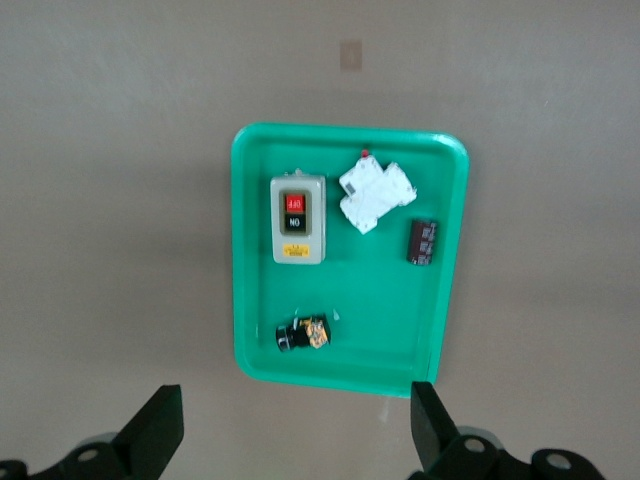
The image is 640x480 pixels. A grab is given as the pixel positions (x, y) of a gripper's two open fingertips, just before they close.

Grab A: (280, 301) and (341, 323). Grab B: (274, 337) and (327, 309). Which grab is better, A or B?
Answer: B

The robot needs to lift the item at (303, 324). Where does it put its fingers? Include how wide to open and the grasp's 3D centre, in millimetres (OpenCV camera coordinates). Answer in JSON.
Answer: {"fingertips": [[274, 321], [334, 342]], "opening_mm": 84, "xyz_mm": [-25, 117, 515]}

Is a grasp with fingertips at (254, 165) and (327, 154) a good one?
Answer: No

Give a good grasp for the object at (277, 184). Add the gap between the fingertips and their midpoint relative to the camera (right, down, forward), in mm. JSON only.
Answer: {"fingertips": [[269, 220], [335, 223]], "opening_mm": 78, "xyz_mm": [-24, -26, 454]}

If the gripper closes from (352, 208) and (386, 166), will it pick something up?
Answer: No

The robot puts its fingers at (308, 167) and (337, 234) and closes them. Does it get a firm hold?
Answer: No

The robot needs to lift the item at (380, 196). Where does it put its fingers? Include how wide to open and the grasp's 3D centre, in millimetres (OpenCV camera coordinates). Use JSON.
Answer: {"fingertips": [[345, 160], [394, 213]], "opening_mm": 83, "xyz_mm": [54, -66, 447]}

